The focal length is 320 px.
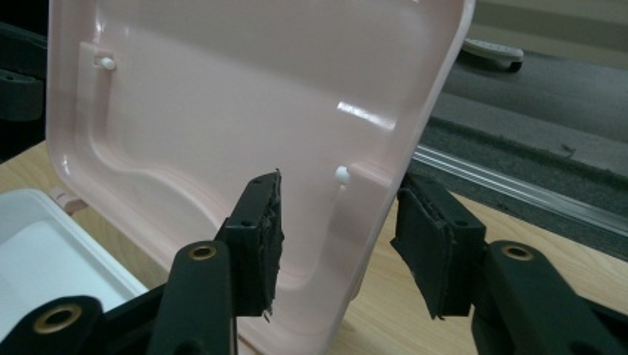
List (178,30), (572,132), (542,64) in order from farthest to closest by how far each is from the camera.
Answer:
(542,64) → (572,132) → (178,30)

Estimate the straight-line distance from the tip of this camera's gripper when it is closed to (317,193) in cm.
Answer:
3.1

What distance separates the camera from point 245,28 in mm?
160

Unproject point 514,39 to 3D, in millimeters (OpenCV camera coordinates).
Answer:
(697, -479, 1106)

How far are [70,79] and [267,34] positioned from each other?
0.439 ft

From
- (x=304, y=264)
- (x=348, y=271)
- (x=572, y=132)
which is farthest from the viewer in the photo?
(x=572, y=132)

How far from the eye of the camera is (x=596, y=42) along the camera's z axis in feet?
3.264

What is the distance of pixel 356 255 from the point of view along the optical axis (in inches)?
4.66

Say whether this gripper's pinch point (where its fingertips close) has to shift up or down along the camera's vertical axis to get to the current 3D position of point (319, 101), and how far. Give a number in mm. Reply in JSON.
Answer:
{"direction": "up", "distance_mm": 39}

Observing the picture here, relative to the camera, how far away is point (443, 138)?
129.7 centimetres

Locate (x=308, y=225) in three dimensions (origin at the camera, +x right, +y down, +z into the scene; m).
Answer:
(-0.002, 0.022, 0.147)

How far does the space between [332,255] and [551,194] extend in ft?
4.077

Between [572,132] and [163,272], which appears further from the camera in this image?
[572,132]

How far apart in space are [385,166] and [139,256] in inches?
11.48

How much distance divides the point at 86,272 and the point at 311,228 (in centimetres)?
27.2

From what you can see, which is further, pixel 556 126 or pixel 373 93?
pixel 556 126

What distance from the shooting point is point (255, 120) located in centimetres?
16.2

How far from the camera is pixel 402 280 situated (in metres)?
0.290

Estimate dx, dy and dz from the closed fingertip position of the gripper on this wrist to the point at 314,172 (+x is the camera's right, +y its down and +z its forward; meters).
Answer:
(-0.008, -0.009, 0.030)

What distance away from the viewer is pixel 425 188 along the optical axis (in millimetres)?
89

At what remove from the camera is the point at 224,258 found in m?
0.065

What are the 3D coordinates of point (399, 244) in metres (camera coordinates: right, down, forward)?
(0.026, 0.021, 0.099)

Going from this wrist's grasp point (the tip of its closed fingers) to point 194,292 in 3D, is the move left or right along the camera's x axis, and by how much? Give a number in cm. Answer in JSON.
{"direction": "left", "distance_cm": 3.0}

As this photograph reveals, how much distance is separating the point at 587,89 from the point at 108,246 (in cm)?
189.9

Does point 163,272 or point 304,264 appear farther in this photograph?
point 163,272

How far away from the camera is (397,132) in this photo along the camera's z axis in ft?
0.378

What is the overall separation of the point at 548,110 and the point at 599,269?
1366mm
